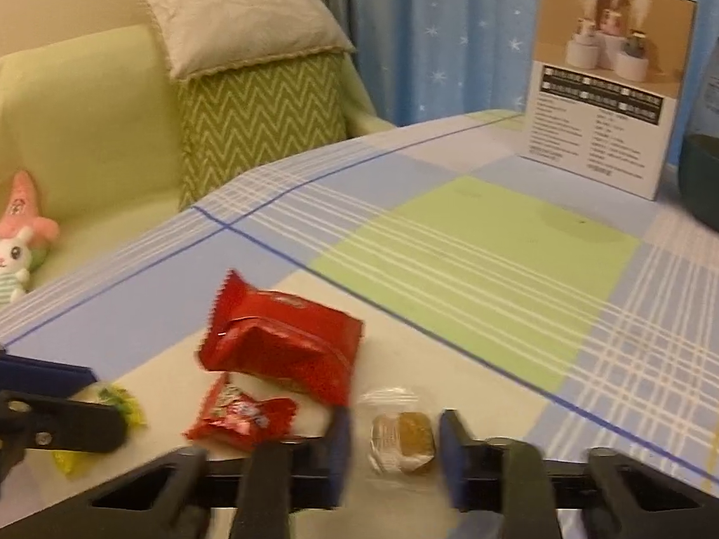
1. Give the true size of the small red packet located at (295, 342) along its longest axis. Round it.
2 inches
2. How far off is the small red packet located at (295, 342) from whoever took this picture? Round it.
7 inches
